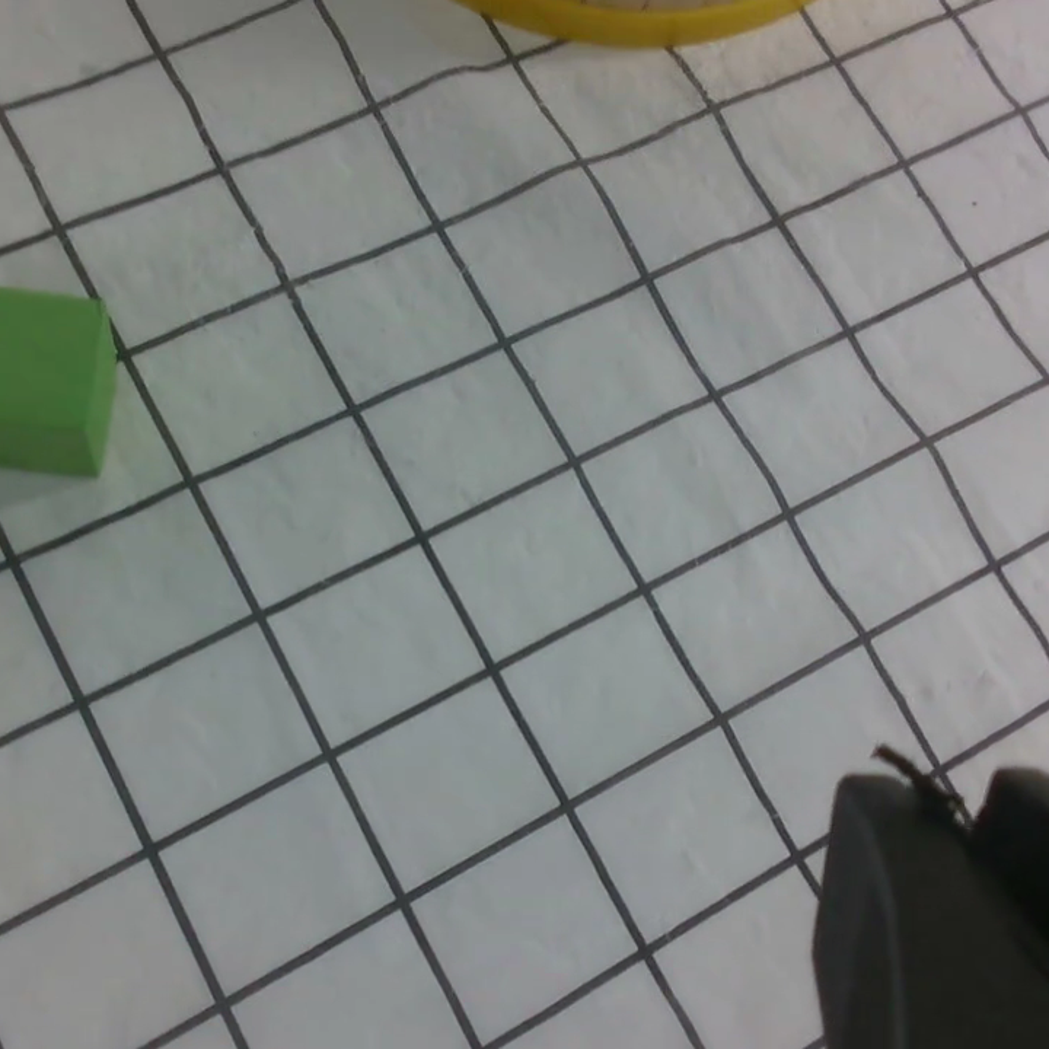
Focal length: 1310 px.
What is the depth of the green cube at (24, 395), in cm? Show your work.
Real size ≈ 4.8 cm
Opposite edges: (14, 470), (38, 291)
Size in pixels = √((38 − 14)² + (470 − 291)²) = 181 px
Distance from the camera = focal length × real size / size in pixels = 1310 × 4.8 / 181 = 34.7 cm
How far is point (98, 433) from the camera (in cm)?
34.0
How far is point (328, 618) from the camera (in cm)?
35.1
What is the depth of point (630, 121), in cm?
41.5
